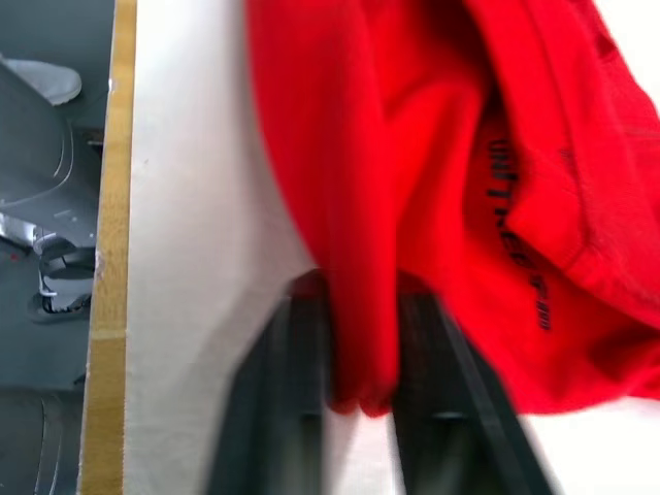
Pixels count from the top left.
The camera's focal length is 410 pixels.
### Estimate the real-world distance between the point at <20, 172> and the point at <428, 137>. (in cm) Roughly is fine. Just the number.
32

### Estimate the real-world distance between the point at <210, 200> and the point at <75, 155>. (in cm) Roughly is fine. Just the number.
30

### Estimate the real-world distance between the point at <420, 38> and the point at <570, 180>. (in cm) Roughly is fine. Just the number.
7

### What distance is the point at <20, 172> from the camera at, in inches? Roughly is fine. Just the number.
12

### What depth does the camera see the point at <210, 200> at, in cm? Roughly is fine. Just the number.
11

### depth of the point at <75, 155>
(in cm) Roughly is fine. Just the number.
34

